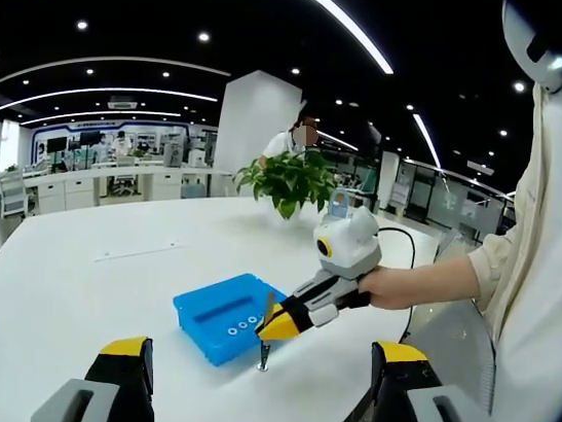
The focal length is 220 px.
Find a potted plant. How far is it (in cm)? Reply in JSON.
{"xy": [295, 180], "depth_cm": 71.5}
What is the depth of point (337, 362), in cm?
28.7
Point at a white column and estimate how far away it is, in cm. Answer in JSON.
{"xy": [260, 103], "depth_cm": 270.1}
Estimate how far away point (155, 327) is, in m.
0.30
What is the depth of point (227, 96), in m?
3.12
